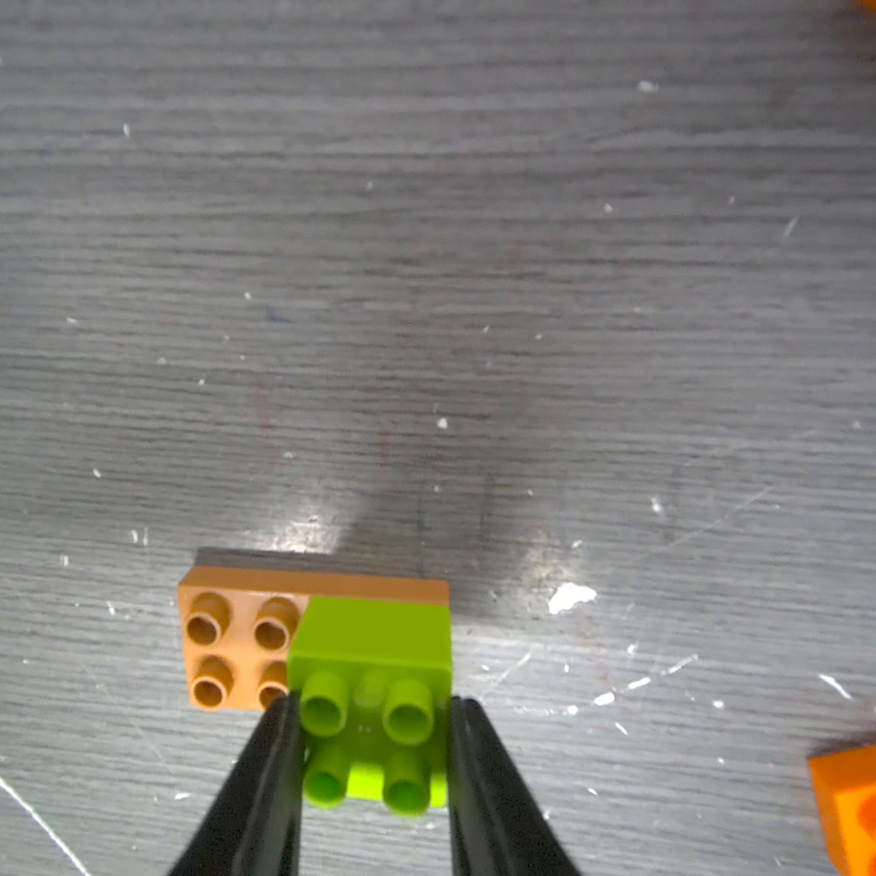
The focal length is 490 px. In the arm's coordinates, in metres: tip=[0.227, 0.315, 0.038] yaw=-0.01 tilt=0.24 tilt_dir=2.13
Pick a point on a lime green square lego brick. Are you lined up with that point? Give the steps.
Lime green square lego brick: at (369, 644)
Going straight down, the gripper lands at: (395, 720)
Error right in the picture ~ -0.006 m
Error up in the picture ~ 0.012 m
Picture right, in the arm's axes = (cos(yaw), sin(yaw)) = (cos(-0.01), sin(-0.01)) = (1.000, -0.010)
Picture up, in the arm's axes = (-sin(yaw), cos(yaw)) = (0.010, 1.000)
Move = error right * picture right + error up * picture up = -0.006 * (1.000, -0.010) + 0.012 * (0.010, 1.000) = (-0.006, 0.012) m
Target = tip + move = (0.227, 0.315) + (-0.006, 0.012) = (0.221, 0.327) m
Length of the move = sqrt((-0.006)**2 + 0.012**2) = 0.013 m
Lined up (within 0.02 m)? 0.013 < 0.02, so yes
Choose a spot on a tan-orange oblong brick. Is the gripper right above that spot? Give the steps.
Tan-orange oblong brick: at (232, 637)
Going straight down, the gripper lands at: (395, 720)
Error right in the picture ~ -0.040 m
Error up in the picture ~ 0.002 m
Picture right, in the arm's axes = (cos(yaw), sin(yaw)) = (cos(-0.01), sin(-0.01)) = (1.000, -0.010)
Picture up, in the arm's axes = (-sin(yaw), cos(yaw)) = (0.010, 1.000)
Move = error right * picture right + error up * picture up = -0.040 * (1.000, -0.010) + 0.002 * (0.010, 1.000) = (-0.040, 0.002) m
Target = tip + move = (0.227, 0.315) + (-0.040, 0.002) = (0.187, 0.317) m
Length of the move = sqrt((-0.040)**2 + 0.002**2) = 0.040 m
Lined up (within 0.02 m)? 0.040 >= 0.02, so no
